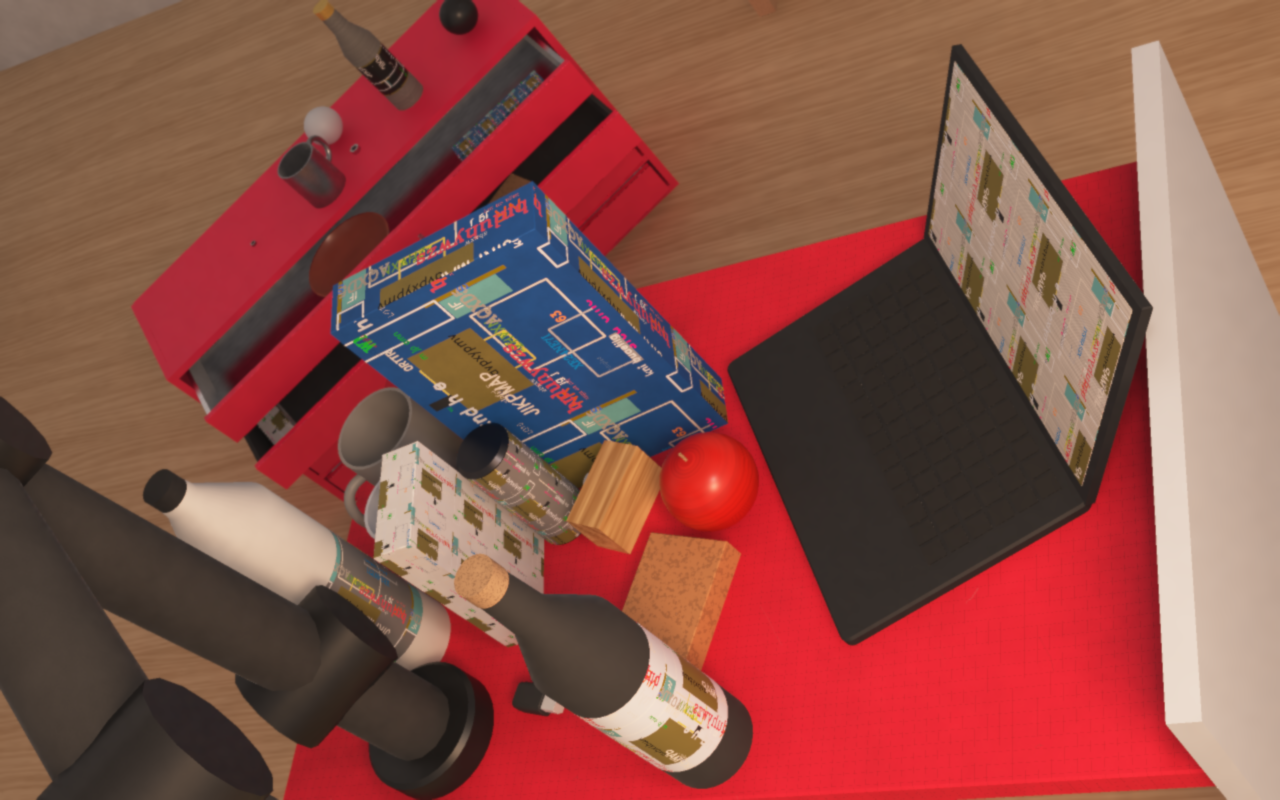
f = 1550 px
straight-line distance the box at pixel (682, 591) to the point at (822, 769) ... 0.19 metres
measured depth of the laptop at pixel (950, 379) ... 1.21 metres
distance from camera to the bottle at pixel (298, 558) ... 1.24 metres
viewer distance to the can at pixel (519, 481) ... 1.29 metres
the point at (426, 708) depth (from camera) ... 1.26 metres
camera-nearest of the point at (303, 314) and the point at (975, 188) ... the point at (975, 188)
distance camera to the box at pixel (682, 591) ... 1.23 metres
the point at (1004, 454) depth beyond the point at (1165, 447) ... 0.18 metres
